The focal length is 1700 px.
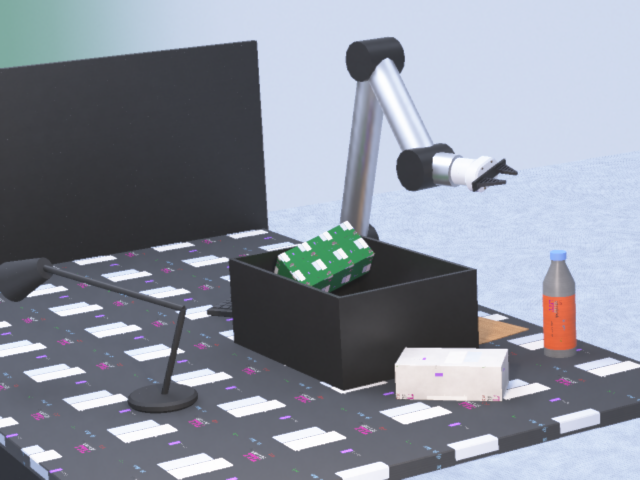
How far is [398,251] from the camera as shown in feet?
10.907

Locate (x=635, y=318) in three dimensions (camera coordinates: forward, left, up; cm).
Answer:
(606.1, -112.2, -27.9)

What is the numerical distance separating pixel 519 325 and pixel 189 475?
37.53 inches

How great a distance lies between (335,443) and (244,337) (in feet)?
1.956

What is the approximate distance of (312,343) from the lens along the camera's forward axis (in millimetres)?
3077

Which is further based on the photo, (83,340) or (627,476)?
(627,476)

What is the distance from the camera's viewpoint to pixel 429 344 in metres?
3.094

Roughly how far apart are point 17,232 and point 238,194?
0.585 metres

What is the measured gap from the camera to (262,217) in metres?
4.337

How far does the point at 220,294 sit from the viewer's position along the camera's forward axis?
3715 millimetres

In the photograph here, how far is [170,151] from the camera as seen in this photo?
13.707ft

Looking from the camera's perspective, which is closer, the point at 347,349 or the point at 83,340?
the point at 347,349

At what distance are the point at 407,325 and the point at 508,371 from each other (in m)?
0.201

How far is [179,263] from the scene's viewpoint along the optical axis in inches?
158.19

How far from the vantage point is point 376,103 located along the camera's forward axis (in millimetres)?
3483

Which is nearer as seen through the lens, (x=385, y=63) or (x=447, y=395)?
(x=447, y=395)

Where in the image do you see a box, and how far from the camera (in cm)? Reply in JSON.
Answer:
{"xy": [327, 259], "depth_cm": 326.1}

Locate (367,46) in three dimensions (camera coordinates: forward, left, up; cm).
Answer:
(342.3, -9.5, 38.9)
